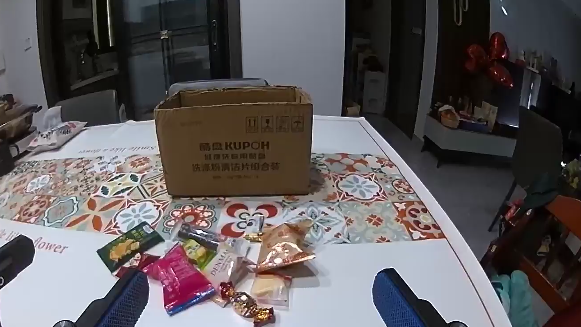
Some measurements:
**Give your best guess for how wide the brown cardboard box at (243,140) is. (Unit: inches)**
about 9.0 inches

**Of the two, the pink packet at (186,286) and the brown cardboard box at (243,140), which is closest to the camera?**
the pink packet

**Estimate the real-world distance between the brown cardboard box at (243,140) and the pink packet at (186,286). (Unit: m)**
about 0.217 meters

